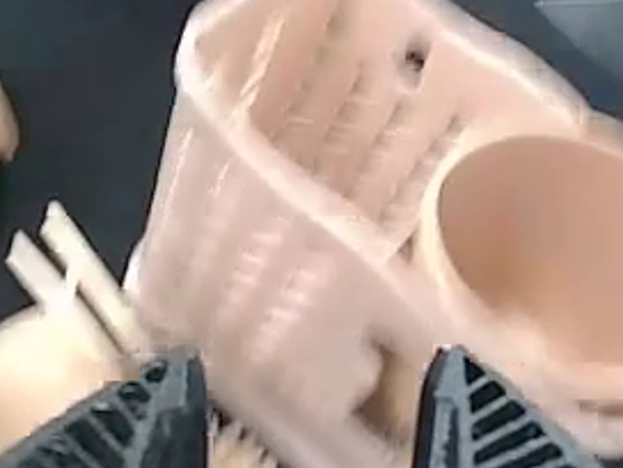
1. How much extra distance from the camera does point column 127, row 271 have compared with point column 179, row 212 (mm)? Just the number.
75
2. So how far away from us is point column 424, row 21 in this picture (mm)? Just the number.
319
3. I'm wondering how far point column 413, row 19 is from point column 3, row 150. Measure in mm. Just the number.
161
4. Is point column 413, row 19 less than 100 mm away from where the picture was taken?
no
